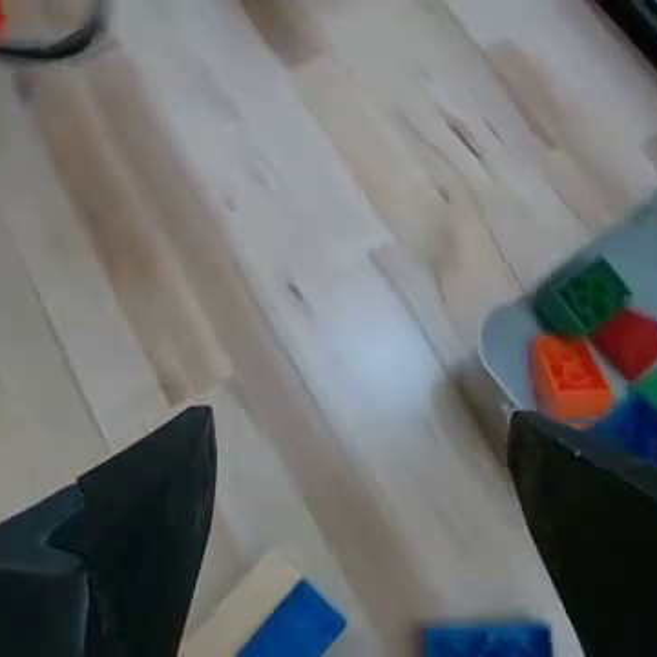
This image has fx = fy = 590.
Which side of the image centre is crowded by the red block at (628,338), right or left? right
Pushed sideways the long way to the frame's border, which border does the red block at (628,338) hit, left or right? left
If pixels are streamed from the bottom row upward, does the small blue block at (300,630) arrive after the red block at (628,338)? no
